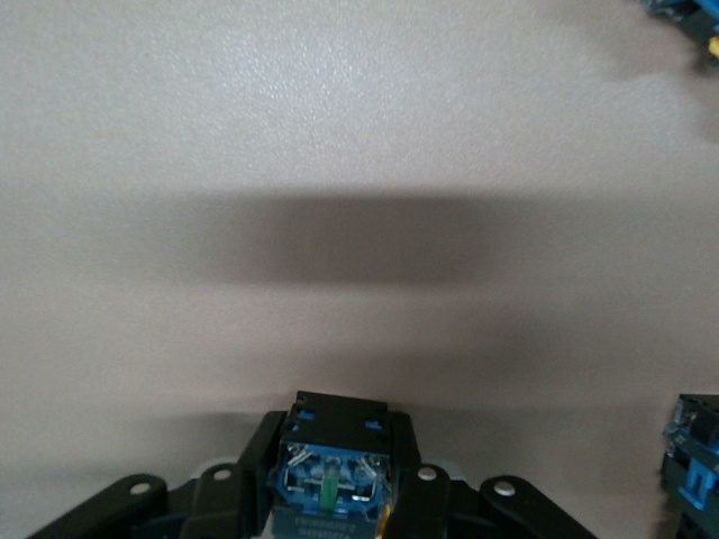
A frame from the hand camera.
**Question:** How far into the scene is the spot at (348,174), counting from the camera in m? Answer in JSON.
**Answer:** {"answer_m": 0.127}

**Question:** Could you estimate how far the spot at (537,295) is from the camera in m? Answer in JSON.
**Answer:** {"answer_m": 0.139}

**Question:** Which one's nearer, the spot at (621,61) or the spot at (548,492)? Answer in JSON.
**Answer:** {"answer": "spot at (621,61)"}

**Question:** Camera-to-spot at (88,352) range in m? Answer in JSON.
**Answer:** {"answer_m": 0.143}

